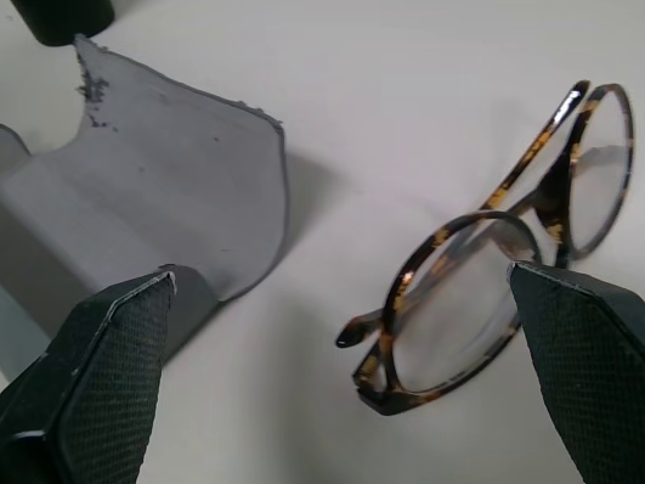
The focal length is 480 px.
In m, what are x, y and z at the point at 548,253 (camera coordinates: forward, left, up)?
(0.156, -0.072, -0.004)

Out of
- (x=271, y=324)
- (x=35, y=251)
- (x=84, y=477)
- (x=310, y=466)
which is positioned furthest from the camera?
(x=35, y=251)

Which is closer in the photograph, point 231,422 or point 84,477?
point 84,477

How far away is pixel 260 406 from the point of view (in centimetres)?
13.5

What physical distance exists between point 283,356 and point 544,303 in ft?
0.26

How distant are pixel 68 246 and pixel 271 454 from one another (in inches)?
5.07

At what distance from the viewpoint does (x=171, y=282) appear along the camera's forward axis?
0.10m

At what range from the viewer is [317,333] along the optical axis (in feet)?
0.49

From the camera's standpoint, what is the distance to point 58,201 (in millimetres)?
218

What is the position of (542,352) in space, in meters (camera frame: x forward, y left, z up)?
(0.089, -0.040, -0.020)

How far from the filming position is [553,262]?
155mm

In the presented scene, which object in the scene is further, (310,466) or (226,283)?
(226,283)

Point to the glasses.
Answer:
[498, 266]

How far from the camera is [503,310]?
5.73 inches

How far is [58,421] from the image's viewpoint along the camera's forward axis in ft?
0.18

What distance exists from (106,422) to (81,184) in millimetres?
187

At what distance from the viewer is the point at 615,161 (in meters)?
0.18

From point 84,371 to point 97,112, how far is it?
7.96 inches
